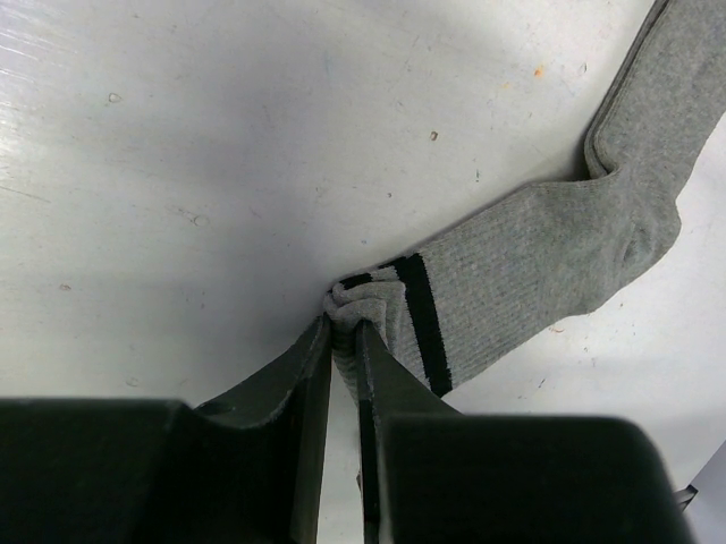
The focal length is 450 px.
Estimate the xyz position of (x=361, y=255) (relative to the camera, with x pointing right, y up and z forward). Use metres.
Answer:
(0.000, 0.006, 0.148)

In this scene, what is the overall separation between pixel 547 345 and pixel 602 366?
0.072 m

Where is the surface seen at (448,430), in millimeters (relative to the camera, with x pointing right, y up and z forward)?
(6, -12, 33)

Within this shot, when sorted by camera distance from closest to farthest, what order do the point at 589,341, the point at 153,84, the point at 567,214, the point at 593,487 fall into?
1. the point at 593,487
2. the point at 153,84
3. the point at 567,214
4. the point at 589,341

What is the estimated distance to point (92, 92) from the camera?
94 mm

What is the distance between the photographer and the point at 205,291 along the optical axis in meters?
0.129

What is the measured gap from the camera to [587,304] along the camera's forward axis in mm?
205

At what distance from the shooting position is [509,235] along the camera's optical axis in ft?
0.557

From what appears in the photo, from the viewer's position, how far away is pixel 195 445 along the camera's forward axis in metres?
0.042

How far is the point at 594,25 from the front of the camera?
0.146 metres

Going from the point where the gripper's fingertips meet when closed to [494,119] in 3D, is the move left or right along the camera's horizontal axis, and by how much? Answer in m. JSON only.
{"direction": "right", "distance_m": 0.050}

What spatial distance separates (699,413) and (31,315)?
1.715 feet

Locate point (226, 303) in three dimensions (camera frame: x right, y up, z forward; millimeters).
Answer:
(-41, -8, 134)

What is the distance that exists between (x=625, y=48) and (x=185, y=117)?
15.3cm

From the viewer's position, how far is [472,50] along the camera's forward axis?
0.428 feet

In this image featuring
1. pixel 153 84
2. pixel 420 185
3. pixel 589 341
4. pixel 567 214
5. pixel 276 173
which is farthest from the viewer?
pixel 589 341

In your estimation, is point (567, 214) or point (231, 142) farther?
point (567, 214)

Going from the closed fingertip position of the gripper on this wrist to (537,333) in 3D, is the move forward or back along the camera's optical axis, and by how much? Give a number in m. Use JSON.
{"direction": "forward", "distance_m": 0.055}

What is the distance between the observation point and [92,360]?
0.403 ft

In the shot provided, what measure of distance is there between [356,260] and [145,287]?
64mm

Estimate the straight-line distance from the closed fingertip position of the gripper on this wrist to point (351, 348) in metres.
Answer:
0.010

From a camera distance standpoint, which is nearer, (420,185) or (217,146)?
(217,146)

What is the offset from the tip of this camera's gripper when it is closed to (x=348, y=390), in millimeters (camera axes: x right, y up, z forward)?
(1, -28, 26)

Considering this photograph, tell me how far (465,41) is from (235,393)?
114 mm

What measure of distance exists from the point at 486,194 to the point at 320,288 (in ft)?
0.226

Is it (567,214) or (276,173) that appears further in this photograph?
(567,214)

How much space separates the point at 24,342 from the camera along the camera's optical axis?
0.368 ft
